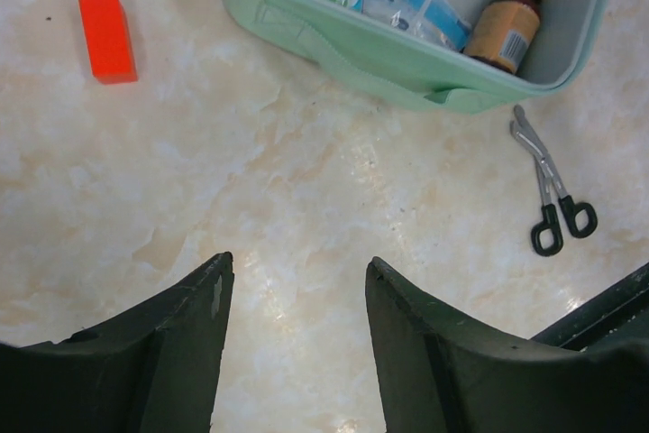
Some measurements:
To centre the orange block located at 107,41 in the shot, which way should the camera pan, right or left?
Left
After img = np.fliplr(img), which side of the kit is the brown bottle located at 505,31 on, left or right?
Left
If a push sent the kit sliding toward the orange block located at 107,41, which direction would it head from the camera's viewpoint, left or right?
Left
